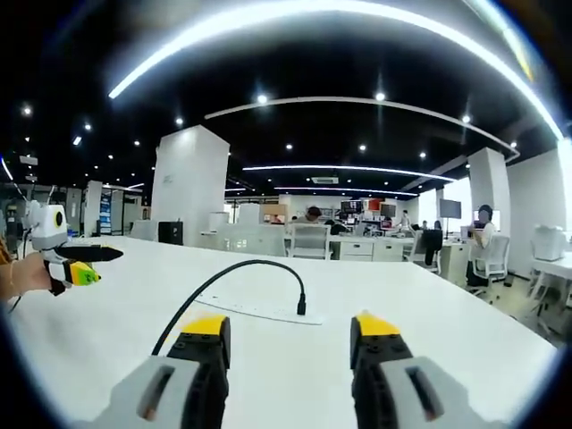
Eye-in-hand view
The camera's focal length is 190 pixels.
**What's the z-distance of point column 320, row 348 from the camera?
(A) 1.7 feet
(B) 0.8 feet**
B

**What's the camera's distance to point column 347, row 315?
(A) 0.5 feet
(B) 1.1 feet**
B

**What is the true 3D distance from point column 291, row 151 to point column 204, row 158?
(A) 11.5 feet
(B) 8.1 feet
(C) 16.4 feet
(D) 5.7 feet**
B

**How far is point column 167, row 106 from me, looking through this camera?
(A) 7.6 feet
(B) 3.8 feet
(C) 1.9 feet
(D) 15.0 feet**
A

